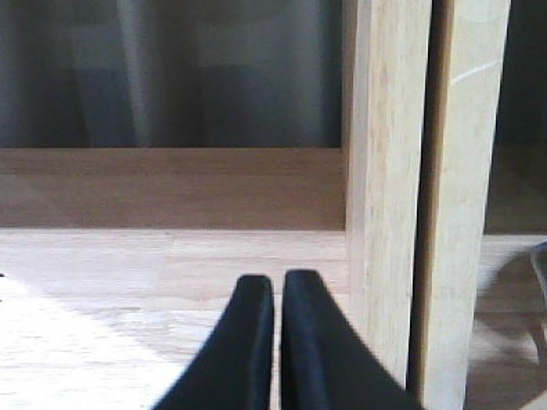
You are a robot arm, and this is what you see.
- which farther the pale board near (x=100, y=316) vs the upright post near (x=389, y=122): pale board
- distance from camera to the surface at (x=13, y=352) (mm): 365
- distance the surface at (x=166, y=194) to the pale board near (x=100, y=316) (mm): 138
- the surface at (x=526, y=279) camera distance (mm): 404
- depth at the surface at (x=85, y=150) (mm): 579
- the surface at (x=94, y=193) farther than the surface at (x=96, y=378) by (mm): 164
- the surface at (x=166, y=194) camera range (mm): 506
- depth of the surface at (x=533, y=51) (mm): 567
